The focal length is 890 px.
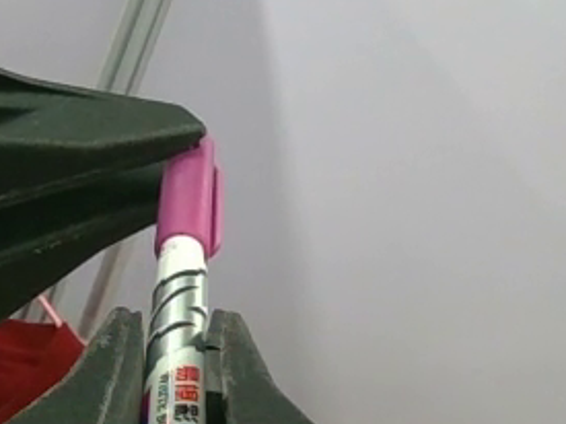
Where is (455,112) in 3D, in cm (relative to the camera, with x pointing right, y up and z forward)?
(15.1, 8.8, 79.6)

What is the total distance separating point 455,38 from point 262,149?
20.9cm

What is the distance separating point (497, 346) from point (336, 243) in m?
0.169

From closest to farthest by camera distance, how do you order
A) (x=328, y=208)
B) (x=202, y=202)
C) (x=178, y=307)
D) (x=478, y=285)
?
(x=178, y=307), (x=202, y=202), (x=478, y=285), (x=328, y=208)

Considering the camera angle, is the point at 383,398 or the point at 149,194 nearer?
the point at 149,194

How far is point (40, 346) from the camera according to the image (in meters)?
0.548

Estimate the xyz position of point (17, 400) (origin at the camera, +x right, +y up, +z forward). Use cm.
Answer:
(-16.5, -11.6, 53.5)

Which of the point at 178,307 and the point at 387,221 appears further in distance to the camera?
the point at 387,221

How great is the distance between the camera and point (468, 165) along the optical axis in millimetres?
785

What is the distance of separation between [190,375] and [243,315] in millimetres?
730

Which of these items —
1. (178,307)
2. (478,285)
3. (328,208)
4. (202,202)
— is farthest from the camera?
(328,208)

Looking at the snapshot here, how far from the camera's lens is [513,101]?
777 millimetres

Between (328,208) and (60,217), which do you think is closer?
(60,217)

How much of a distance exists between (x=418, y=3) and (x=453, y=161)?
0.507 ft

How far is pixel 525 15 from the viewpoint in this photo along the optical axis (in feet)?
2.570

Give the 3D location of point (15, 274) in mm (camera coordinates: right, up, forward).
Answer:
(-56, -13, 181)

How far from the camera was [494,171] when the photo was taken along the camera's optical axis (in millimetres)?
774

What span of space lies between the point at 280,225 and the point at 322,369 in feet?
0.464

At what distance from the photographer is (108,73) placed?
911mm

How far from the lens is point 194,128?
19.0cm

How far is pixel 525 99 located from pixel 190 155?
63.0 centimetres

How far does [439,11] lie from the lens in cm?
81.8

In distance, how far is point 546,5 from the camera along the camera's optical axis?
778 mm
